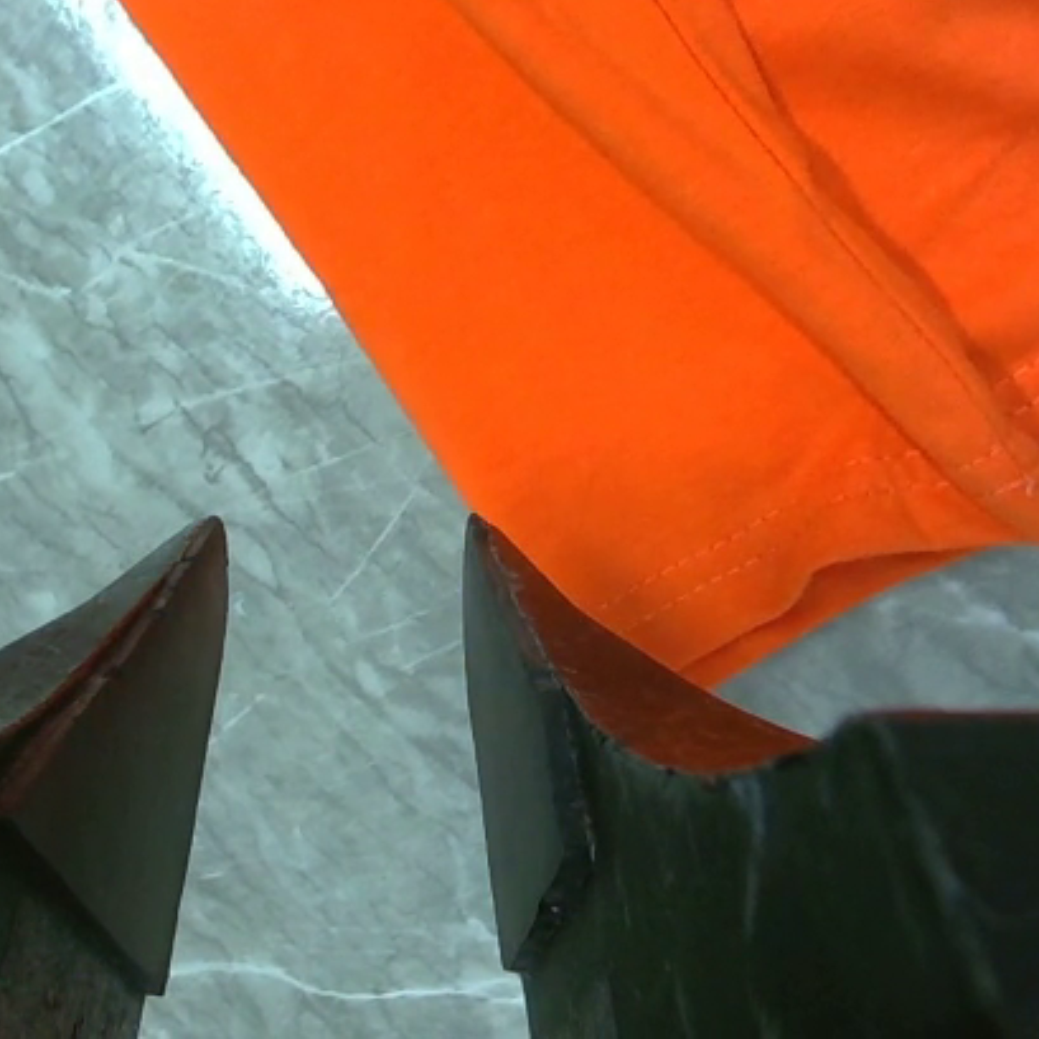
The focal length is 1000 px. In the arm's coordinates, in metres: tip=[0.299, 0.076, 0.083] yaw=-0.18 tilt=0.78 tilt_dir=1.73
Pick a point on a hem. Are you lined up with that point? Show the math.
Hem: at (831, 511)
Spot straight below the gripper: (447, 470)
Error right in the image ≈ 0.073 m
Error up in the image ≈ -0.003 m
Image right, in the arm's axes = (cos(yaw), sin(yaw)) = (cos(-0.18), sin(-0.18)) = (0.984, -0.179)
Image up, in the arm's axes = (-sin(yaw), cos(yaw)) = (0.179, 0.984)
Move = error right × image right + error up × image up = 0.073 × (0.984, -0.179) + (-0.003) × (0.179, 0.984) = (0.071, -0.016) m
Target = tip + move = (0.299, 0.076) + (0.071, -0.016) = (0.370, 0.060) m
Length of the move = √(0.071² + (-0.016)²) = 0.073 m
Lined up (within 0.02 m)? 0.073 ≥ 0.02, so no
